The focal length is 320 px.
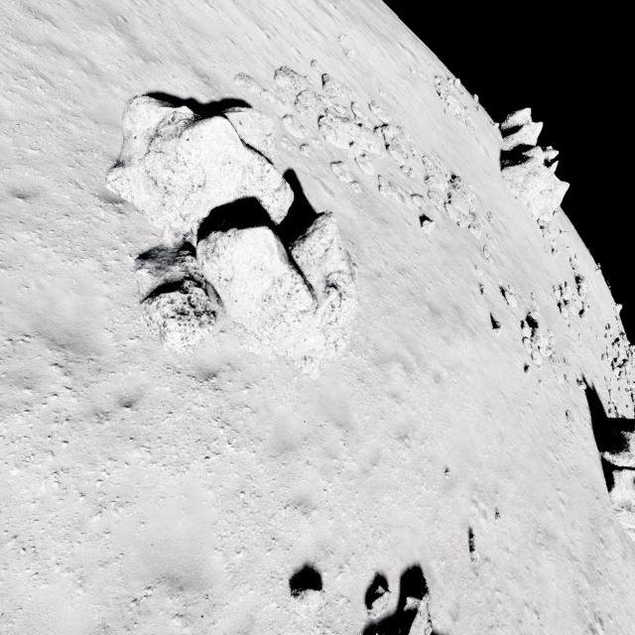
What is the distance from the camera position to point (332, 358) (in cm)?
844

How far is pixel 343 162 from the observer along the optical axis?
1277cm

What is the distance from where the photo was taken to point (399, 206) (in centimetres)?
1408

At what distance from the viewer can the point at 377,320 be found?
1027cm

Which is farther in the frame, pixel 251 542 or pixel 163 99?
pixel 163 99

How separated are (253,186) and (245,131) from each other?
4.10 ft

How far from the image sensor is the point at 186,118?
248 inches

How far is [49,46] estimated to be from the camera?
7.21m

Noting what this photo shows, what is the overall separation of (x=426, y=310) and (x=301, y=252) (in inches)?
279

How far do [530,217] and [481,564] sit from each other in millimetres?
25693

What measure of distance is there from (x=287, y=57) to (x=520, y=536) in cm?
2032

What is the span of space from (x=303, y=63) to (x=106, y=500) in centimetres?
1691

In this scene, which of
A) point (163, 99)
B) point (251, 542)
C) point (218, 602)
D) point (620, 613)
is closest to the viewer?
point (218, 602)

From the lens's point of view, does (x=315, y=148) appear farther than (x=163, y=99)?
Yes

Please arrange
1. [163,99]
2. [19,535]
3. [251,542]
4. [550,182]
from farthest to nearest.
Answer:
[550,182]
[163,99]
[251,542]
[19,535]

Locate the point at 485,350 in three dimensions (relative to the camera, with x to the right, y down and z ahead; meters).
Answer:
(7.43, 1.47, 14.03)

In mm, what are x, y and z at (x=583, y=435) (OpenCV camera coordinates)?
(15051, 6642, 17938)

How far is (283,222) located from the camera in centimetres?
852

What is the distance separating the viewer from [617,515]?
16750 mm

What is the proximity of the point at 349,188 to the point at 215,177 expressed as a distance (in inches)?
276

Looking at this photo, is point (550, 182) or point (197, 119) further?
point (550, 182)

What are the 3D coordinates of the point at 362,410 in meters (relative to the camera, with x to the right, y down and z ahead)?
(1.21, 2.48, 8.48)

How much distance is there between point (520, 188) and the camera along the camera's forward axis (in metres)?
24.6
